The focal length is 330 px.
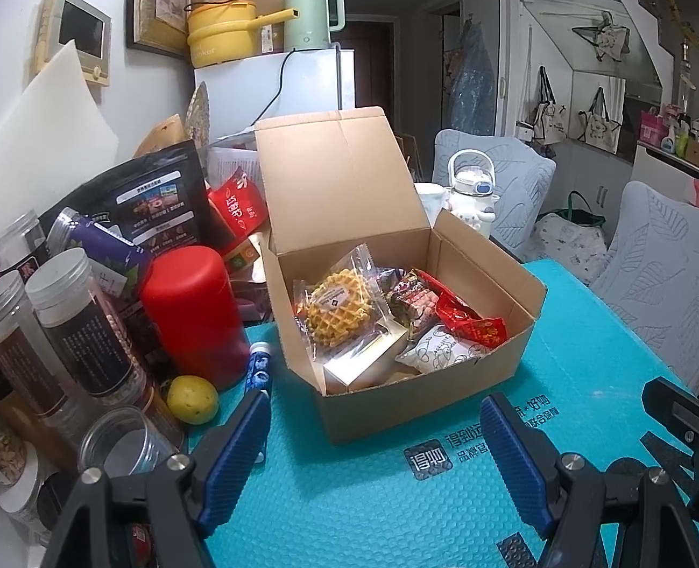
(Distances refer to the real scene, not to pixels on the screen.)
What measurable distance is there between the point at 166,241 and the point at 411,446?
362 millimetres

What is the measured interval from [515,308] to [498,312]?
0.034 m

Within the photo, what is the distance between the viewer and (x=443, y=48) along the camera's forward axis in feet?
7.976

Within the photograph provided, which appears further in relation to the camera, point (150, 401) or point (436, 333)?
point (436, 333)

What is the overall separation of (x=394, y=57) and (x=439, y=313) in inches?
153.26

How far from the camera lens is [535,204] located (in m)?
0.635

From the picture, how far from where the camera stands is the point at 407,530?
21.9cm

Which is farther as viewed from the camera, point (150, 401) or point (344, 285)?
point (344, 285)

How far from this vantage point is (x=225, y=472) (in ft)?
0.218

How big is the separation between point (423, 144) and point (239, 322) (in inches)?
132.03

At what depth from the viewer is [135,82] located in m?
0.552

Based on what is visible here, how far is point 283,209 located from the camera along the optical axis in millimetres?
448

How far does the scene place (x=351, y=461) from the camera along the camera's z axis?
0.283m

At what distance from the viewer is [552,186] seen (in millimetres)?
1965

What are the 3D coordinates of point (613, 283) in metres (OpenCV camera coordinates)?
(0.624, -0.013, 0.600)

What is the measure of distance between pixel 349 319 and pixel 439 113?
305.8 cm

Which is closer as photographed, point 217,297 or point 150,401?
point 150,401

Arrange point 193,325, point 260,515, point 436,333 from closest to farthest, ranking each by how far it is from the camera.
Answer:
point 260,515 < point 193,325 < point 436,333

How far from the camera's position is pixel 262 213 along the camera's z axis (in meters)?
0.516

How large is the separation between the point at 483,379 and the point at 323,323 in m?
0.192

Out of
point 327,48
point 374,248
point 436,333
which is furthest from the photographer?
point 327,48

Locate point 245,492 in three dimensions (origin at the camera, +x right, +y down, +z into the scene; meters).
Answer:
(-0.102, 0.193, 0.255)

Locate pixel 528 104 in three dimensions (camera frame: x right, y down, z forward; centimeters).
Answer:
(110.2, -116.9, 164.6)
